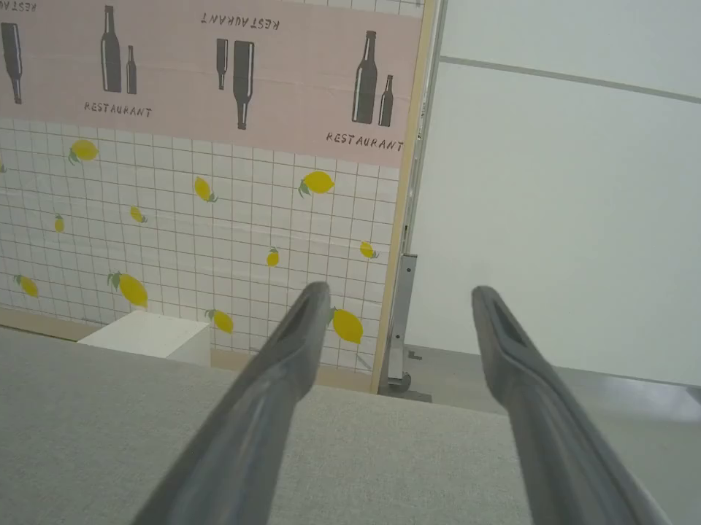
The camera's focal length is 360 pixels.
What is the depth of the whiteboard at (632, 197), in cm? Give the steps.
Physical span ≈ 81.7 cm
Edge pixels: (607, 372), (648, 96)
Span in the image = √((648 − 607)² + (372 − 96)²) = 279 px
Depth = focal length × physical span / span in the image = 360 × 81.7 / 279 = 105.4 cm
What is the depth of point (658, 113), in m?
0.954
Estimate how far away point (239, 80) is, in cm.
81.1
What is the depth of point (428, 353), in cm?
119.3
